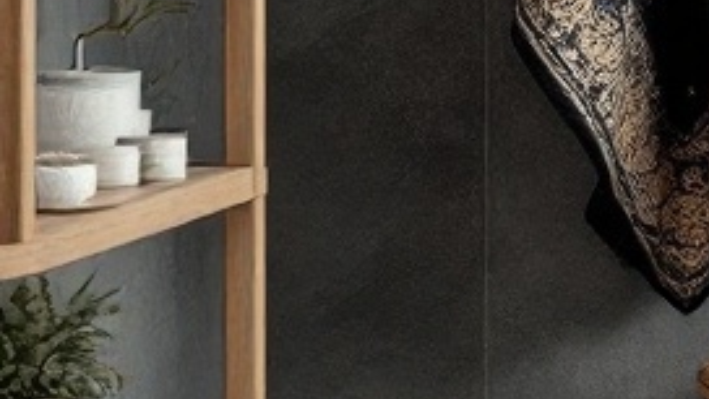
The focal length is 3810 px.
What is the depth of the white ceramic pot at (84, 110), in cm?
386.1
